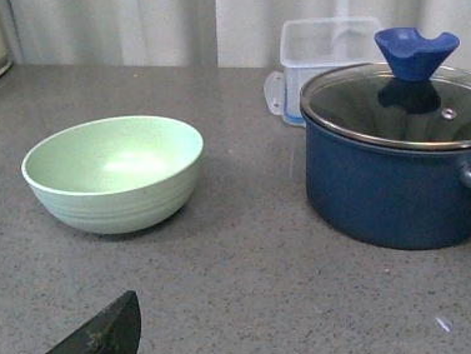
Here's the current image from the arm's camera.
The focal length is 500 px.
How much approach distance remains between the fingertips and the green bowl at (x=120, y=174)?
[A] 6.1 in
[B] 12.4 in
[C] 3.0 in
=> [B] 12.4 in
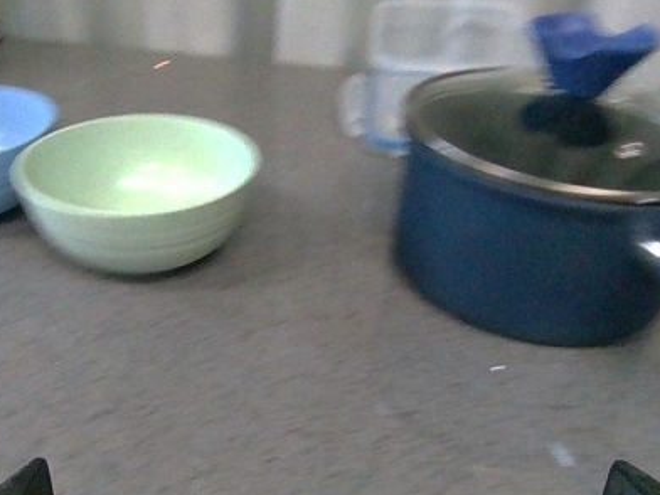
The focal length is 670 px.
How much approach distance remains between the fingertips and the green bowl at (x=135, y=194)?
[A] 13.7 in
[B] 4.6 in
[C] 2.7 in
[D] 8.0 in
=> [A] 13.7 in
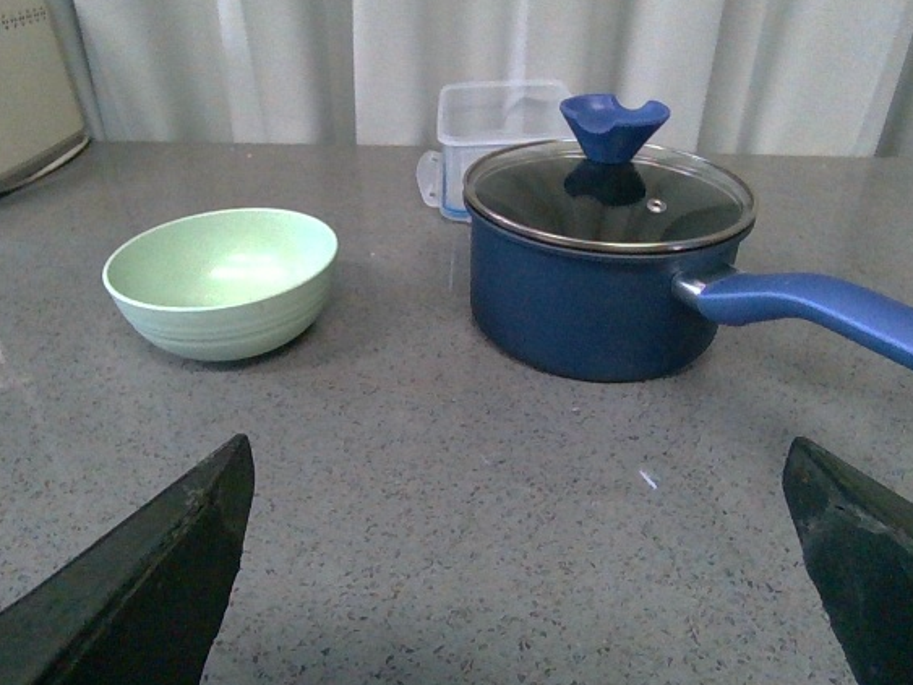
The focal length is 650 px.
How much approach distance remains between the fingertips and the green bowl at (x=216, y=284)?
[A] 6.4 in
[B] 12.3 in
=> [B] 12.3 in
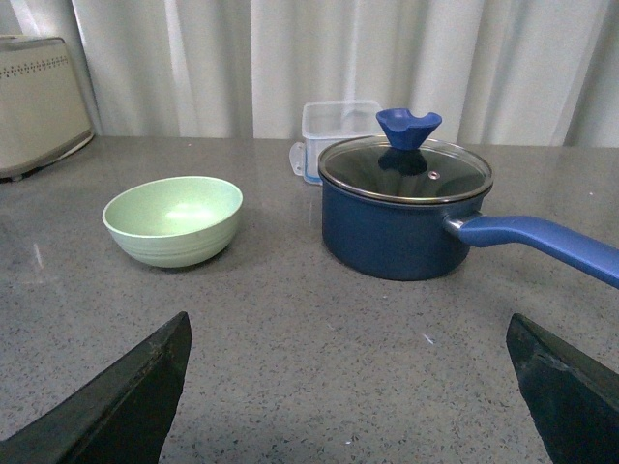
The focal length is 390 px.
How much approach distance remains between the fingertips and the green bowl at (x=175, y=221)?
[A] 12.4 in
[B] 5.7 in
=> [A] 12.4 in
